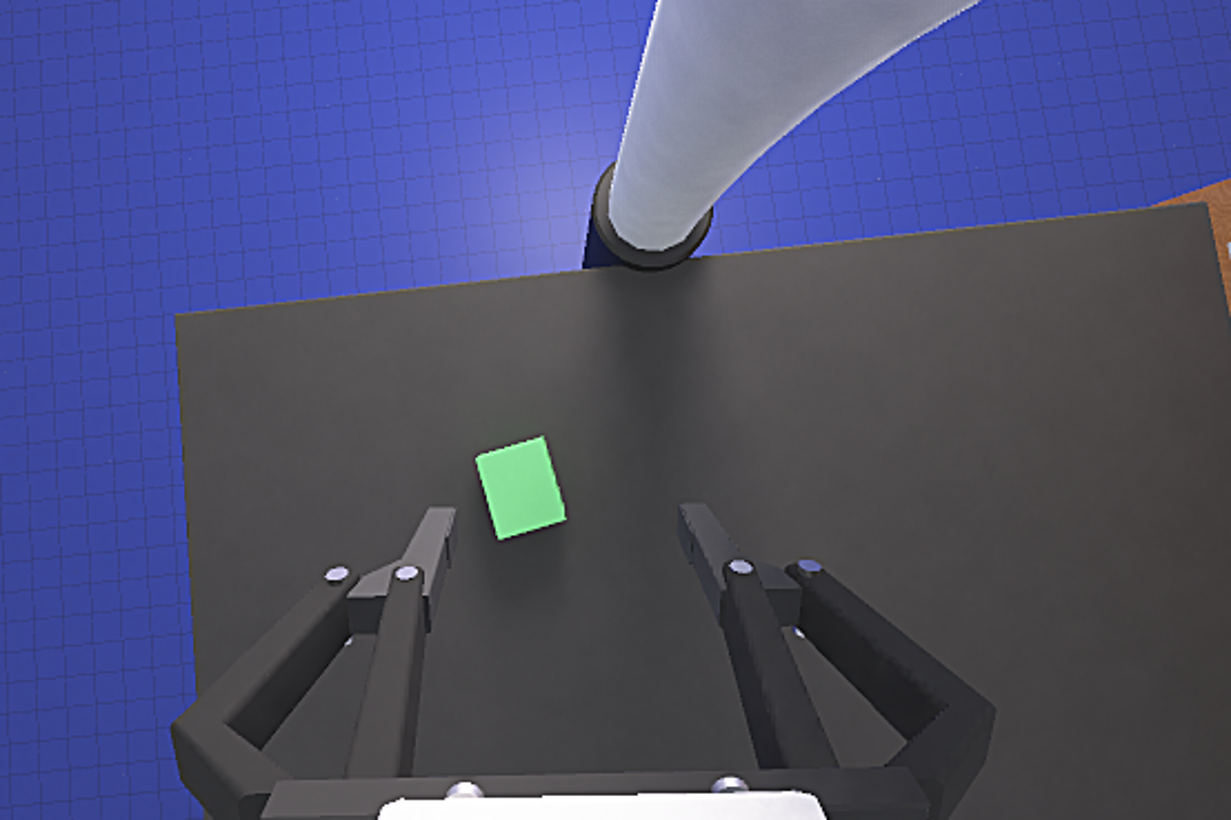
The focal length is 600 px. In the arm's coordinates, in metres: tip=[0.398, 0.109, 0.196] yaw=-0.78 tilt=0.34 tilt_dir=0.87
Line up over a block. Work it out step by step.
Block: pixel (521, 487)
Going straight down, the gripper lands at: (562, 452)
Gap right in the image: about -0.028 m
Gap up in the image: about -0.021 m
Image right, in the arm's axes = (cos(yaw), sin(yaw)) = (cos(-0.78), sin(-0.78)) = (0.711, -0.703)
Image up, in the arm's axes = (-sin(yaw), cos(yaw)) = (0.703, 0.711)
Move = gap right * image right + gap up * image up = -0.028 * (0.711, -0.703) + (-0.021) * (0.703, 0.711) = (-0.035, 0.005) m
Target = tip + move = (0.398, 0.109) + (-0.035, 0.005) = (0.363, 0.114) m
Distance to move = sqrt((-0.035)^2 + 0.005^2) = 0.035 m
Lined up before the move (within 0.02 m)? 0.035 >= 0.02, so no
